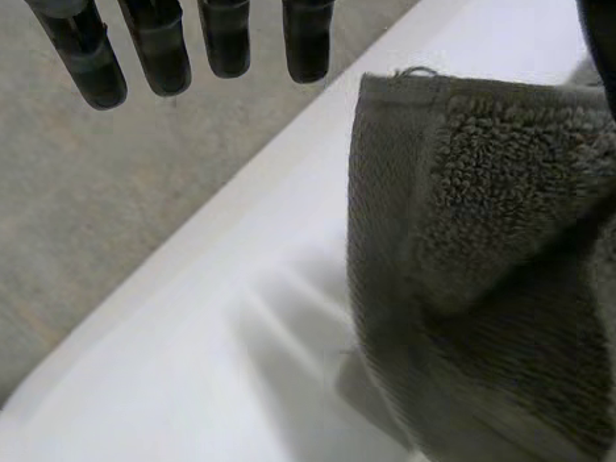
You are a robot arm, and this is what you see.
Check whether the distance from the camera to the spot at (50, 128) exceeds 40cm.
Yes
Say the depth of the spot at (350, 440).
It's roughly 17.7cm from the lens.
Which is closer to the camera if you compare the spot at (186, 379) and the spot at (261, 145)?
the spot at (186, 379)
Give me the depth of the spot at (192, 40).
55.4cm, roughly.
Looking at this photo, what's the depth of the spot at (67, 198)?
Depth: 54.2cm.
i need the depth for the spot at (30, 33)
Maybe 50.4cm.
What is the Euclidean distance between the spot at (261, 145) and the spot at (350, 440)?
I get 46.3cm.
